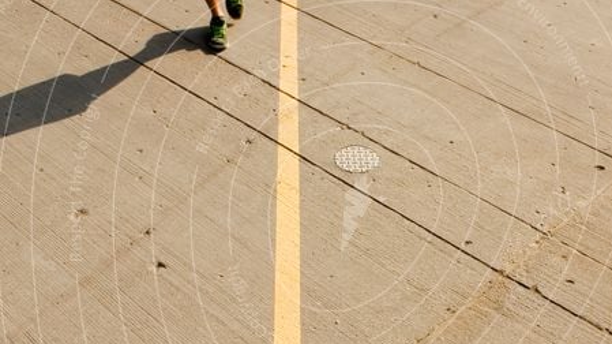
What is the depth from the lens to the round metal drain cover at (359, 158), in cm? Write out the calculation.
Opposite edges: (334, 160), (380, 160)
Physical size across the line of sight ≈ 27.4 cm
Size in the image = 380 − 334 = 46 px
Focal length ≈ 990 px
Depth = focal length × physical size / size in the image = 990 × 27.4 / 46 = 589.7 cm
